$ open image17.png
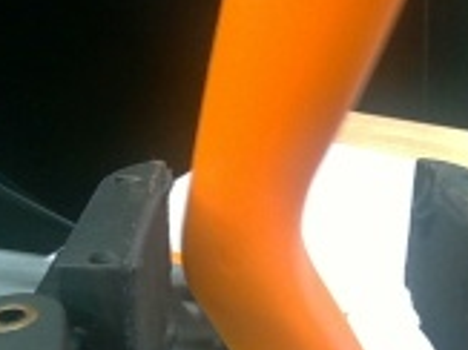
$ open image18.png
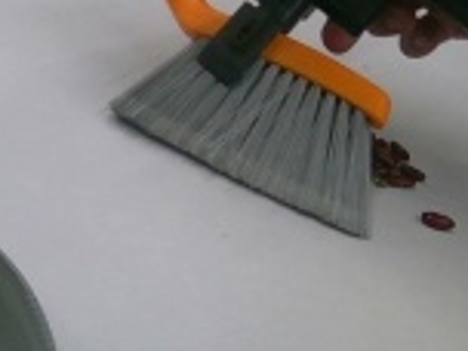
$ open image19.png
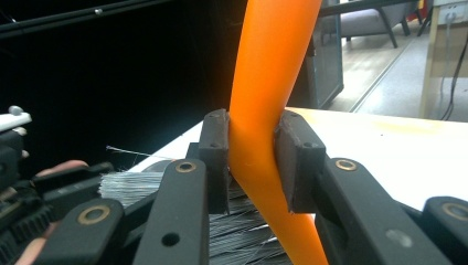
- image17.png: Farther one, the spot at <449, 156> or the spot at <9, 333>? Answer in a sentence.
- It's the spot at <449, 156>.
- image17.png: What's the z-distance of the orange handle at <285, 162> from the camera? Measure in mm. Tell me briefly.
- Estimated at 89 millimetres.
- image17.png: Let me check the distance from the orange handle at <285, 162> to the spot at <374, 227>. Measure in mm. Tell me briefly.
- Around 373 millimetres.
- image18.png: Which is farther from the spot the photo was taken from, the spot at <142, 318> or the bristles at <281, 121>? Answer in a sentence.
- It would be the bristles at <281, 121>.
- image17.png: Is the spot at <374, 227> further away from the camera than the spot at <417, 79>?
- Nope
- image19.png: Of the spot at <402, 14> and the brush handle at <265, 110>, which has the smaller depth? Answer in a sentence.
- The brush handle at <265, 110> is closer.
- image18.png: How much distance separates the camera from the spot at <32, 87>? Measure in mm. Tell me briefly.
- Approximately 359 millimetres.
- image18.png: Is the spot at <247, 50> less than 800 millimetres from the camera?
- Yep
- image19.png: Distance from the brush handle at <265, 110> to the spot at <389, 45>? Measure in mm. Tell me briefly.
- Roughly 3814 millimetres in a straight line.
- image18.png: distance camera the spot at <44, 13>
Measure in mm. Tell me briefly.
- 439 millimetres or so.
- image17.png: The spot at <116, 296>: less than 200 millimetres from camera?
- Yep
